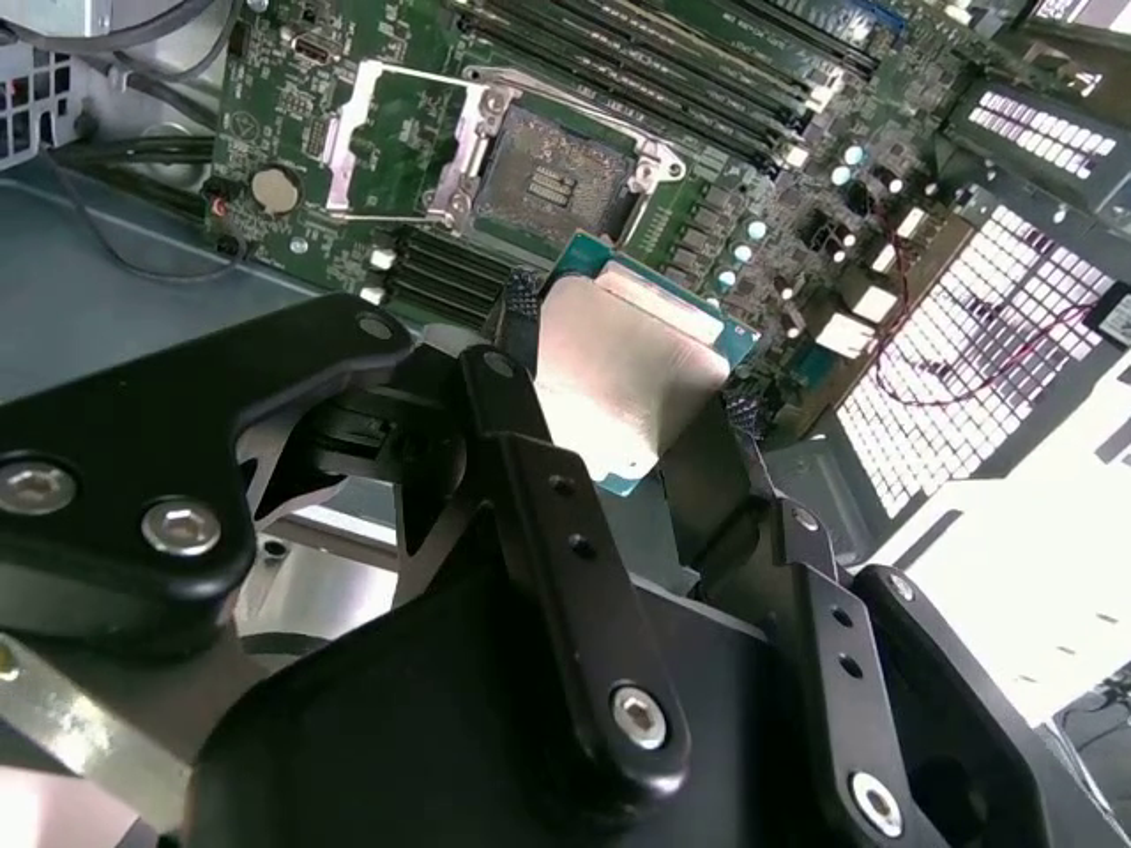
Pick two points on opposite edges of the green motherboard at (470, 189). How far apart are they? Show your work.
Real size ≈ 31.6 cm
Edge pixels: (209, 189), (930, 189)
Size in pixels = 930 - 209 = 721 px
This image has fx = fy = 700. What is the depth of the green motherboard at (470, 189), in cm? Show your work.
Distance from the camera = focal length · real size / size in pixels = 700 · 31.6 / 721 = 30.7 cm
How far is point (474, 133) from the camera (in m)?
0.294
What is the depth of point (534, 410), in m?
0.104
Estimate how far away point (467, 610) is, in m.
0.072
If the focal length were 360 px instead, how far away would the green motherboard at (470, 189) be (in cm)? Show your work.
Distance from the camera = focal length · real size / size in pixels = 360 · 31.6 / 721 = 15.8 cm
